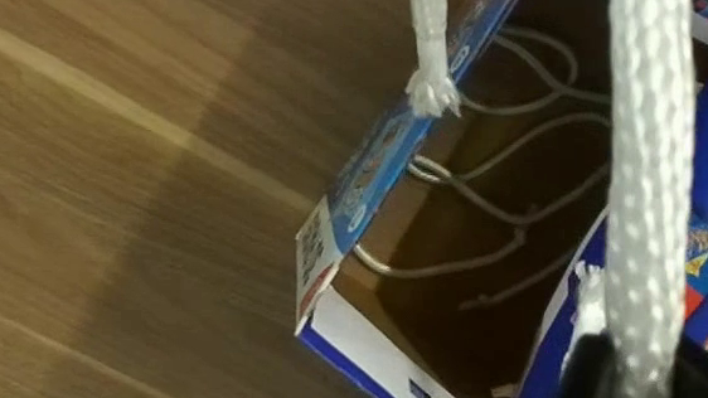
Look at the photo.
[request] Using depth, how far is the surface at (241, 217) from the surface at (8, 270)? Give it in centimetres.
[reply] ~15.2cm.
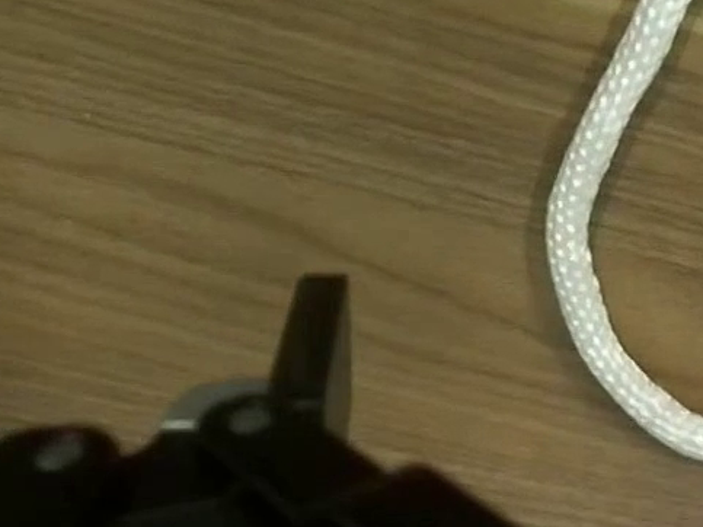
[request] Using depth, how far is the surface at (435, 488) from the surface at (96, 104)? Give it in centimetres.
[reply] ~27.0cm.
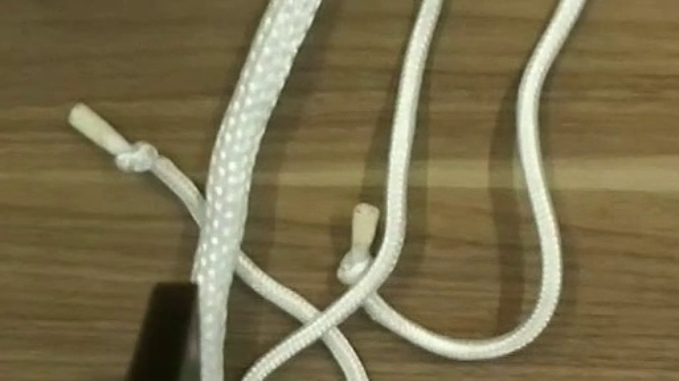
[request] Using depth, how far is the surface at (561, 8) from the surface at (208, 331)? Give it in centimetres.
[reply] ~15.2cm.
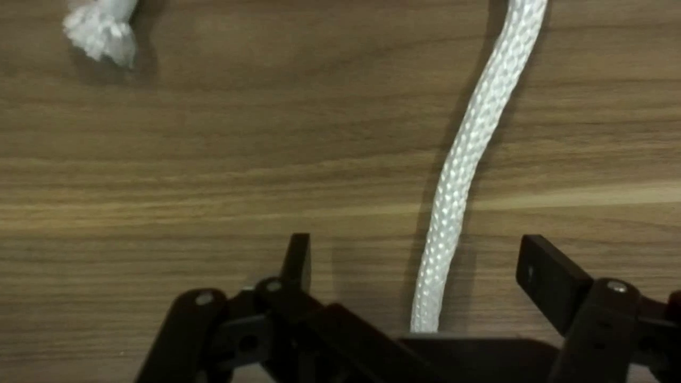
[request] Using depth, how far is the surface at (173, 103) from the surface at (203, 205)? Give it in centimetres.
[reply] ~4.6cm.
